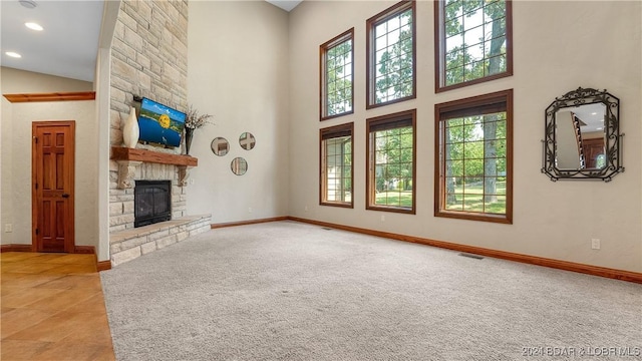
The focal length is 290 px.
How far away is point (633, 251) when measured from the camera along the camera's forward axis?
3.18 metres

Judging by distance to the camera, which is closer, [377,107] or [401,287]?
[401,287]

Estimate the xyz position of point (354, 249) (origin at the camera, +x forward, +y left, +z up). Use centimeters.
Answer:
(466, -55, -112)

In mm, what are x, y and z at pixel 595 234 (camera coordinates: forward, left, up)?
(3420, -3292, -644)

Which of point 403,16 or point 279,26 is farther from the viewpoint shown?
point 279,26

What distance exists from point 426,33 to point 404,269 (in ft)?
13.5

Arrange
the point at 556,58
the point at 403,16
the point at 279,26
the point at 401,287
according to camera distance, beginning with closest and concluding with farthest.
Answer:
the point at 401,287 → the point at 556,58 → the point at 403,16 → the point at 279,26

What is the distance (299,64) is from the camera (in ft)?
25.9

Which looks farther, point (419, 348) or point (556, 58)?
point (556, 58)

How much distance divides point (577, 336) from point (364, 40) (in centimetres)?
596

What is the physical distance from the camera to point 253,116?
737 centimetres

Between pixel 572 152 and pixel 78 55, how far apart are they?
23.7 ft

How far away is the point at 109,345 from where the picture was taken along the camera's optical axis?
6.36 ft

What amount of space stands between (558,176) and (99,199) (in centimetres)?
589

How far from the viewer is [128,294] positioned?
2805 mm

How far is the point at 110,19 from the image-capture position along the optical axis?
3064 millimetres

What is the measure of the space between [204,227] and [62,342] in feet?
13.7

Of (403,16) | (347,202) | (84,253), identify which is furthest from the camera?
(347,202)

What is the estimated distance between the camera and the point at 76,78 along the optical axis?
5.70 metres

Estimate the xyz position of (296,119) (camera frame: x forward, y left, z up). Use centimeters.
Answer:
(790, 68, 168)

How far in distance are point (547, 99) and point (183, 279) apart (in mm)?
5090

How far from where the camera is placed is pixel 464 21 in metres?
4.78

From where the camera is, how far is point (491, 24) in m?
4.47
